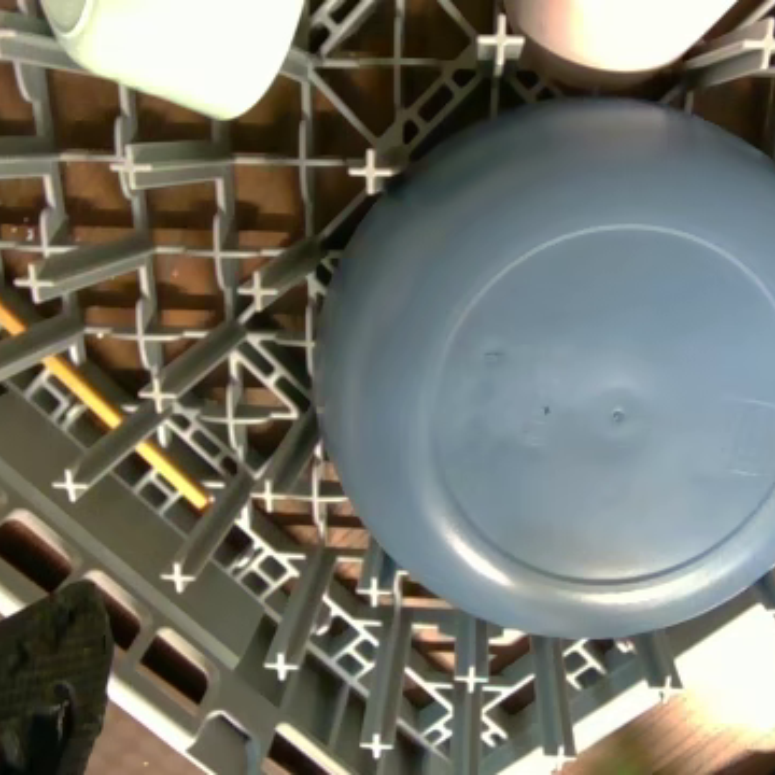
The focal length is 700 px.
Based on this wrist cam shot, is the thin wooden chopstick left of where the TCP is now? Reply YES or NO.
YES

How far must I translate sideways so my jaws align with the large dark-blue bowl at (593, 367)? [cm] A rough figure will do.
right: 5

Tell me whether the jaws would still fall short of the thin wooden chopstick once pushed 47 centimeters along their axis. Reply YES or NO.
NO

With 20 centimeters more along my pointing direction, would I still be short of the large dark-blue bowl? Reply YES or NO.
NO

